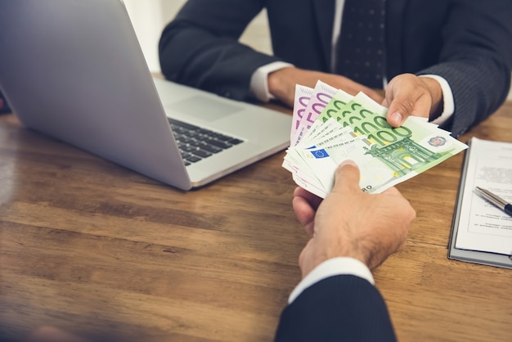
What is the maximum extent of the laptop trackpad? 3.9 inches
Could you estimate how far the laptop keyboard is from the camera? 40.1 inches
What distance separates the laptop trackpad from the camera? 45.6 inches
